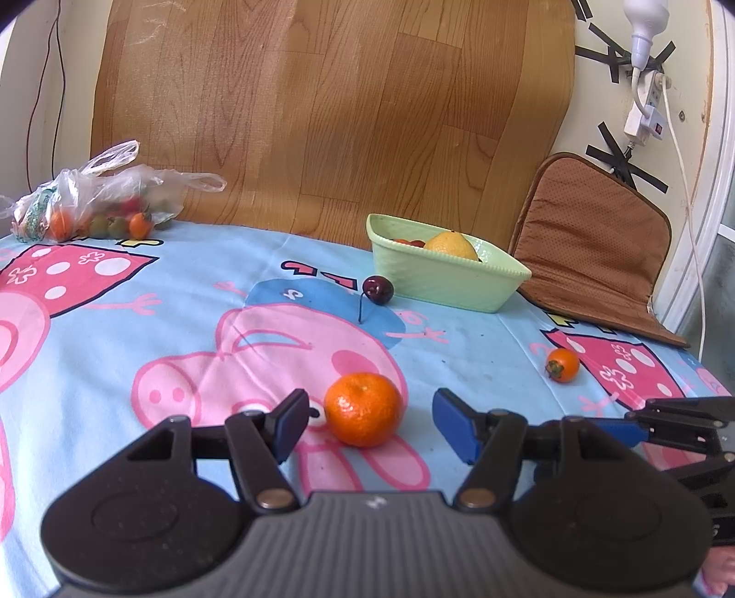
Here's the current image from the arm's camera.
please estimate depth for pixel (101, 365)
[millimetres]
Close to 151 millimetres.
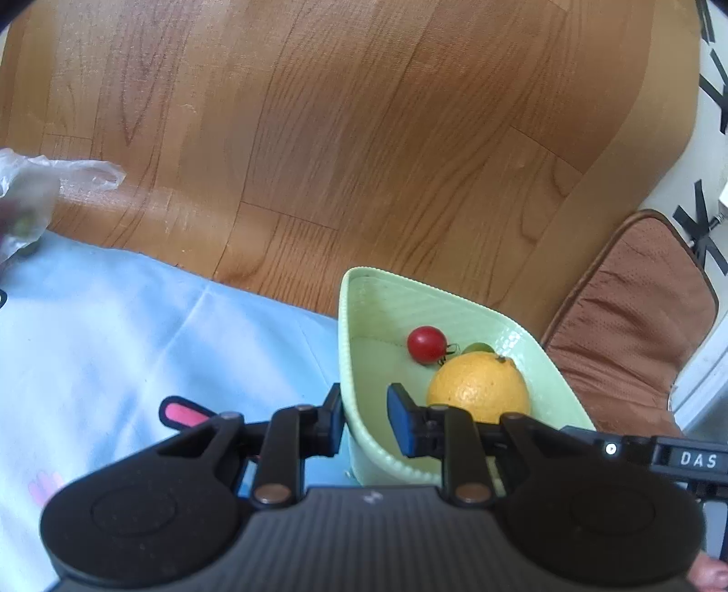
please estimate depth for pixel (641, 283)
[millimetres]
Close to 294 millimetres.
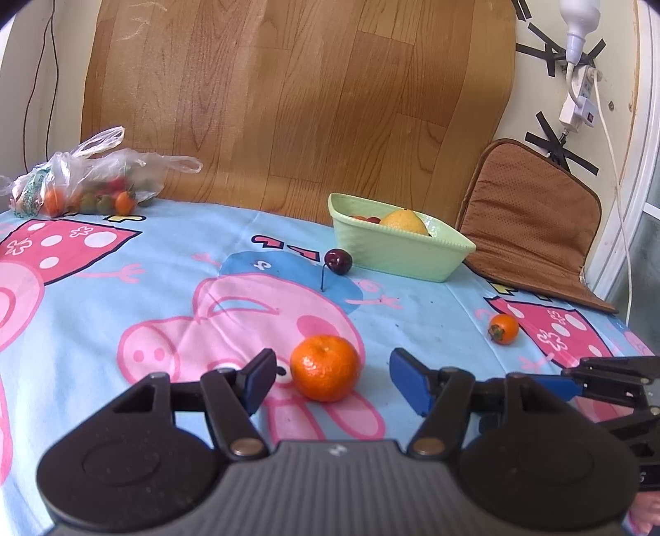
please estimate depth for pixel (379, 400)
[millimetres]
Close to 168 millimetres.
